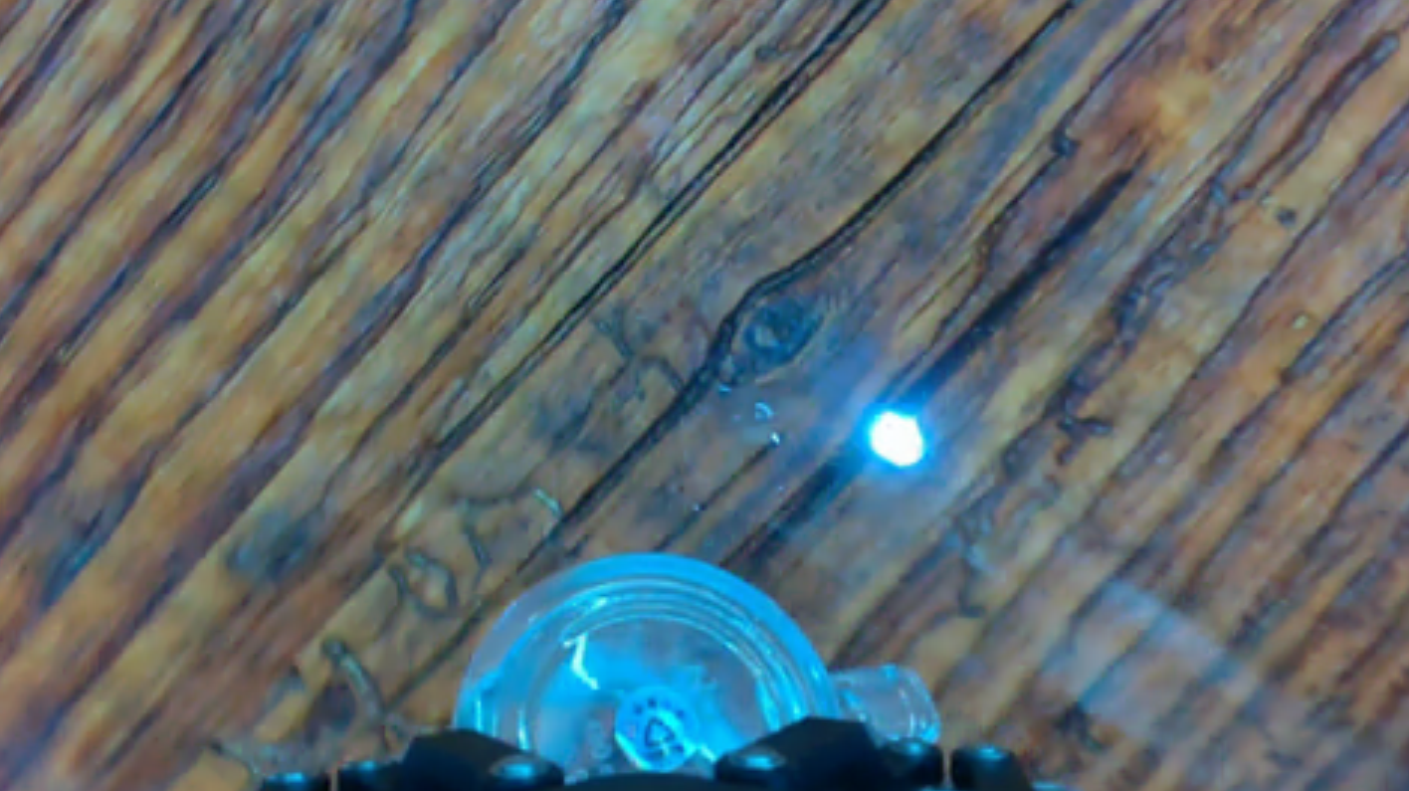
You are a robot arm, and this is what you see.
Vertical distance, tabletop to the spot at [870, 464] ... 0 mm
